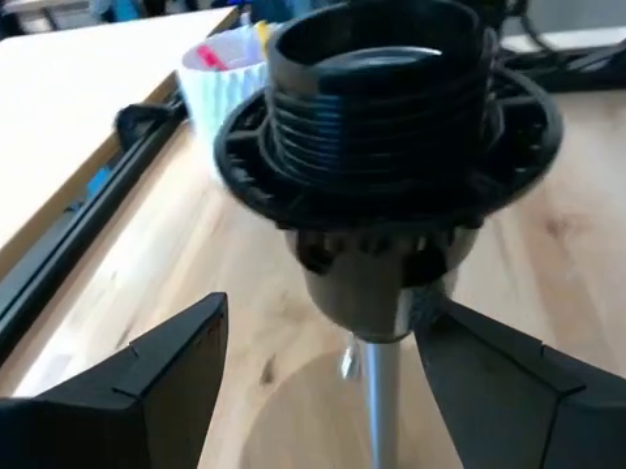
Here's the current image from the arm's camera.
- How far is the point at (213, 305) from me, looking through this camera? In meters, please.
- 0.092 m
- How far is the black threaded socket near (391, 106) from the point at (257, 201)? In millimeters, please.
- 29 mm
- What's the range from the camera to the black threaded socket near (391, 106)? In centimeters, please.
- 6.8 cm
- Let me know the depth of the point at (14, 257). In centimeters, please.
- 44.7 cm
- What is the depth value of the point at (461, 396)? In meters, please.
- 0.085 m
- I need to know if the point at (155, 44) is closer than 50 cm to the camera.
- no
